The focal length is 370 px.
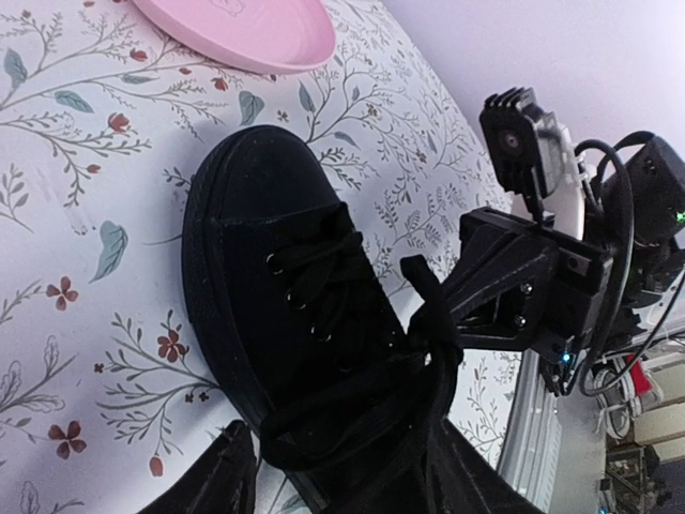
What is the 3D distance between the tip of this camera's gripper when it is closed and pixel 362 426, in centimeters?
2.8

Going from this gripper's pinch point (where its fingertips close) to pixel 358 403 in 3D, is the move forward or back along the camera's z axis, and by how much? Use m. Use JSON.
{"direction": "forward", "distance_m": 0.039}

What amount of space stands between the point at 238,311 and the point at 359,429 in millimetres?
62

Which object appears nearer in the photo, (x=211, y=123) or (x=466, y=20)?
(x=211, y=123)

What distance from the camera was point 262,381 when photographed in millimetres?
130

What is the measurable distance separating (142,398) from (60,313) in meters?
0.05

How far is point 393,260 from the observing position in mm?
266

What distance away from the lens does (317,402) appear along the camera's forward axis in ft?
0.42

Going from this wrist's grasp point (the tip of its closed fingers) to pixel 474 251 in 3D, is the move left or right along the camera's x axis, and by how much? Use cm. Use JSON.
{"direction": "right", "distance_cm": 7.4}

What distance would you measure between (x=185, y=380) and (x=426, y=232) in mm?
240

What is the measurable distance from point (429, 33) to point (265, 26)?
1.366 feet

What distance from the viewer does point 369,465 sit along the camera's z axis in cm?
12.7

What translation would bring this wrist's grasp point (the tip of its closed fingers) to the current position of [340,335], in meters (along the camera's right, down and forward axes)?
(0.000, -0.018, 0.050)

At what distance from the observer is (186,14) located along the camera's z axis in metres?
0.20

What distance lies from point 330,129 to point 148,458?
0.24 metres

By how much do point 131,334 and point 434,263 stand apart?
0.802 ft

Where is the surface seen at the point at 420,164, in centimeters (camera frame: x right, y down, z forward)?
(8.2, -8.9, 35.8)

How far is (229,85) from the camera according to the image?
21.1 cm

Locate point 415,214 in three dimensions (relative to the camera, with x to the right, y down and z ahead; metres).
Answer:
(0.067, -0.033, 0.315)

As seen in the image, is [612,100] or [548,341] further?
[612,100]

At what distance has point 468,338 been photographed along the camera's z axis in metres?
0.18

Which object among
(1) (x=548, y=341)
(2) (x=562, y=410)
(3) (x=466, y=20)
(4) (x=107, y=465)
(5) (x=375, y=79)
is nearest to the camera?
(4) (x=107, y=465)

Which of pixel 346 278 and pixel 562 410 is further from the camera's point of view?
pixel 562 410

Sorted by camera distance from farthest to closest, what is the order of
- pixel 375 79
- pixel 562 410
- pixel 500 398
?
1. pixel 562 410
2. pixel 375 79
3. pixel 500 398

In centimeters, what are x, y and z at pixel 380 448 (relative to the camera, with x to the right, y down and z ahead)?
(1.6, 7.6, 12.7)

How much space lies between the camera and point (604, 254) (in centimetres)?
16.0

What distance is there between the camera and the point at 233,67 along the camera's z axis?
220 millimetres
